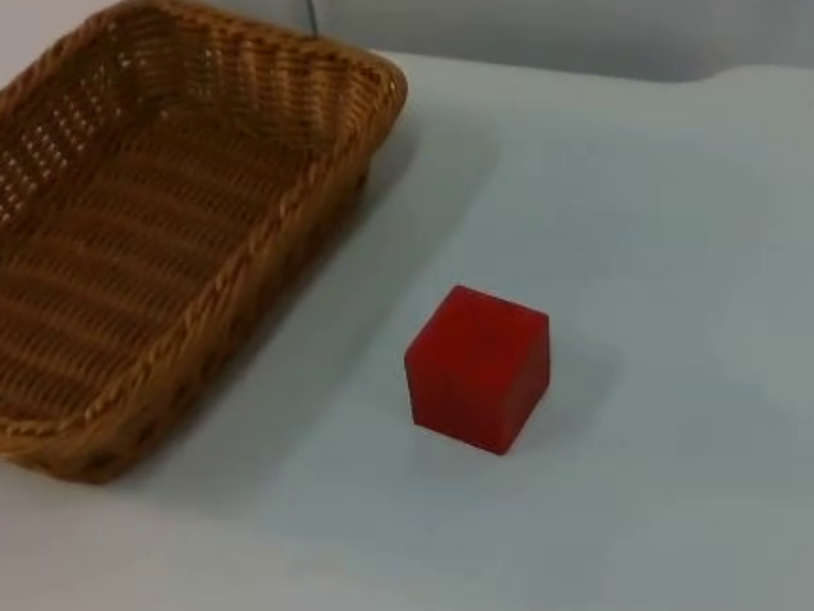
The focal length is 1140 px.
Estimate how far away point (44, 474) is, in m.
0.525
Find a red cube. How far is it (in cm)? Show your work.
Pixel: (476, 367)
Endpoints: (451, 436), (503, 299)
Apparent size = sqrt((503 - 451)**2 + (436 - 299)**2) = 147 px
Real size ~ 6.8 cm
Depth = focal length * real size / apparent size = 1140 * 6.8 / 147 = 52.7 cm
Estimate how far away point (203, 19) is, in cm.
63.8
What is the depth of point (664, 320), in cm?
57.6
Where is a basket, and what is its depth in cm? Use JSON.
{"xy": [40, 437], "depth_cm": 45.6}
